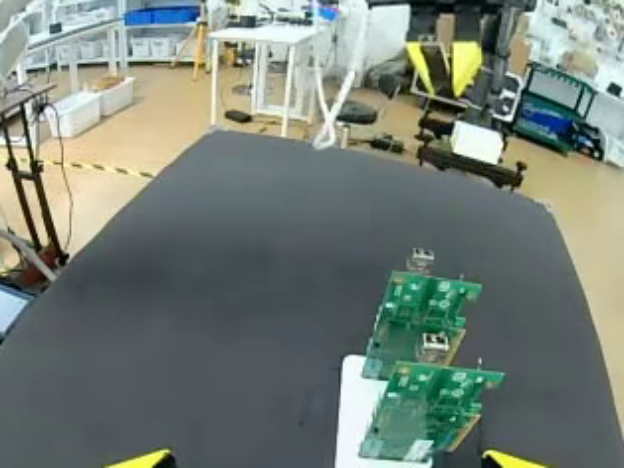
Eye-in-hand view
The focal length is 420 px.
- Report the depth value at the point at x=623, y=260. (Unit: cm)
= 209
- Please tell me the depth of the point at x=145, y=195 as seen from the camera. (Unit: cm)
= 60
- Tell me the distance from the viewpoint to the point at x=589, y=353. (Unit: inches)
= 17
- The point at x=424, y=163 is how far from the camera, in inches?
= 103
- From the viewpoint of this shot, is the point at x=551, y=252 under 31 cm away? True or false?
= false
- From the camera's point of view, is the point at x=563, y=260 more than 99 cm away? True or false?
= false
